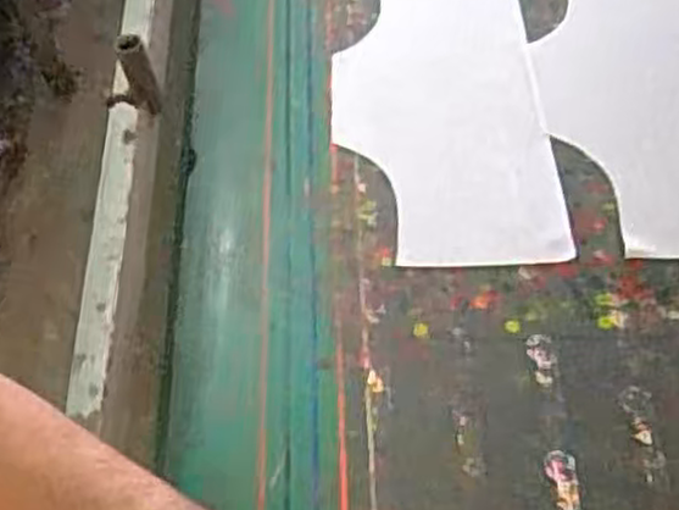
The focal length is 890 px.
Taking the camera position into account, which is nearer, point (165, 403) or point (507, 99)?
point (165, 403)

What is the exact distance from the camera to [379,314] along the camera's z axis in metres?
0.56

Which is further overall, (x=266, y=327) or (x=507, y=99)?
(x=507, y=99)

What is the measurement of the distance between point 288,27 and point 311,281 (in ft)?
0.78

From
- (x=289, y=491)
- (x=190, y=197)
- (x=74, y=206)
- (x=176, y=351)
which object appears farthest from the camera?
(x=74, y=206)

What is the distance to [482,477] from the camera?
49.8 centimetres

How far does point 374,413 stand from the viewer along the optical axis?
1.715ft

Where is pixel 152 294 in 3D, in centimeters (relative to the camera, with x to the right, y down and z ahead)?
(-12.2, 2.6, 57.8)

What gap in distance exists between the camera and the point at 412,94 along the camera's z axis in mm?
668

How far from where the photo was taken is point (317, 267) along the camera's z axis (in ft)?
1.90

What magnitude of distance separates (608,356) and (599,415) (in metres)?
0.04

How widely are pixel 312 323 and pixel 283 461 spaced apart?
0.303 feet

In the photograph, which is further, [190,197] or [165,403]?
[190,197]

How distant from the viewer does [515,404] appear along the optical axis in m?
0.52

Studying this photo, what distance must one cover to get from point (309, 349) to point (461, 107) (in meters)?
0.23

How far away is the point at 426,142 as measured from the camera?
0.64m

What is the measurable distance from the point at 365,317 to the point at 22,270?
1211 mm

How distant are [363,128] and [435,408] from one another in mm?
224

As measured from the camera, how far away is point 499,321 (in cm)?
55.4

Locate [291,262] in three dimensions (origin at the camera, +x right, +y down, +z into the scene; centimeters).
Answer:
(-3.1, 0.5, 58.2)

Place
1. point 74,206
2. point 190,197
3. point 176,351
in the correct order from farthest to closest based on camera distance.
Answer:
1. point 74,206
2. point 190,197
3. point 176,351

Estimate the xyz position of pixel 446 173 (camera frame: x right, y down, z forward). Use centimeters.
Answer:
(7.5, -5.6, 62.8)

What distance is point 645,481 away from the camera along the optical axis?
1.628 feet
